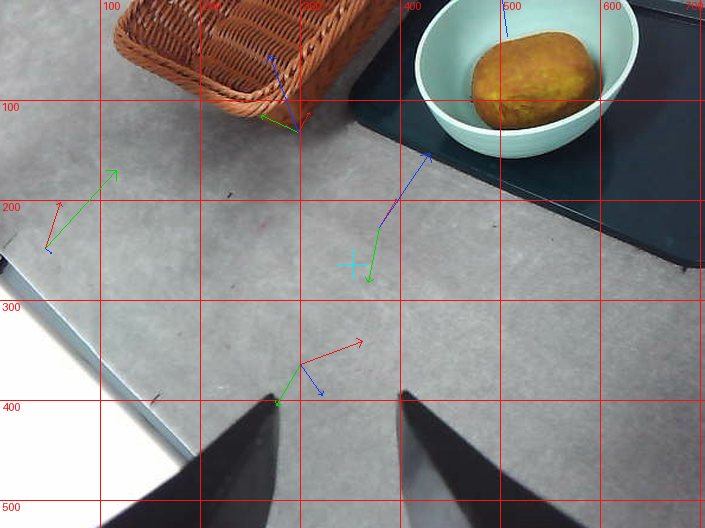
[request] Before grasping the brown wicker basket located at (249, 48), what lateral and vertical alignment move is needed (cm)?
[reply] Left: 7.2 cm and up: 9.3 cm.
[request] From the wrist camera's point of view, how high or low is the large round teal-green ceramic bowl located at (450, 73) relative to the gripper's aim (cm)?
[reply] Up: 7.3 cm.
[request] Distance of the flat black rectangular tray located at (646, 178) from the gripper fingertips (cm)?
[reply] Around 27.6 cm.
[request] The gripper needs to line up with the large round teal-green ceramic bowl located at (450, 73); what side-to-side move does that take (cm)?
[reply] Right: 7.5 cm.
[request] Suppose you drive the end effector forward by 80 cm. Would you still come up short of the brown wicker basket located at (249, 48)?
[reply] No.
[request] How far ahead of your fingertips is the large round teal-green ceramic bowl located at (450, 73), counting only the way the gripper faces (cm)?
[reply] Around 27.3 cm.
